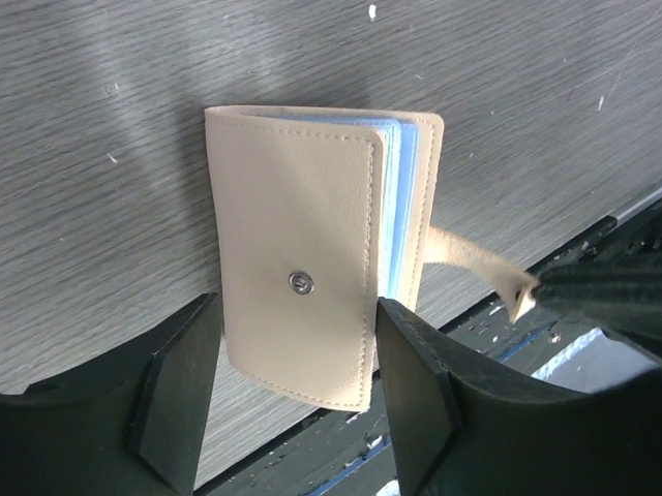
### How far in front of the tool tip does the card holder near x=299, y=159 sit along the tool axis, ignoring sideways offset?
The card holder is 0.024 meters ahead.

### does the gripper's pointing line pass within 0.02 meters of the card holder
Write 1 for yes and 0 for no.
0

